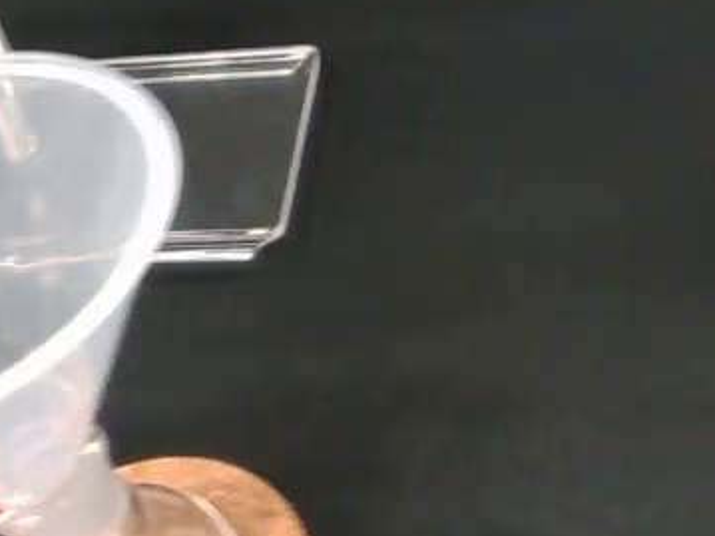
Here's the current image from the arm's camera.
Prompt: I need the actual distance from pixel (x=391, y=248) to the black cloth at (x=554, y=24), not the on-screen one. I need it in centimeters. Reply in plain English.
Response: Best guess: 11.7 centimeters.

Prompt: Camera distance of the black cloth at (x=554, y=24) (centimeters)? Reply in plain English.
Response: 43.7 centimeters or so.

Prompt: Of the two, pixel (x=265, y=20) and pixel (x=672, y=154), which is closest to the camera? Reply in plain English.
Response: Pixel (x=672, y=154), it seems.

Prompt: From the camera's point of view, is pixel (x=351, y=234) more than 20 centimeters away?
Response: yes

Prompt: When you look at this picture and think about how far things are from the camera, which would you say is nearer, pixel (x=331, y=291) or pixel (x=116, y=18)? Reply in plain English.
Response: Going with pixel (x=331, y=291).

Prompt: How far away does pixel (x=391, y=248) sit from the point where this was shot (centimeters)? Reply in plain English.
Response: Around 37.8 centimeters.

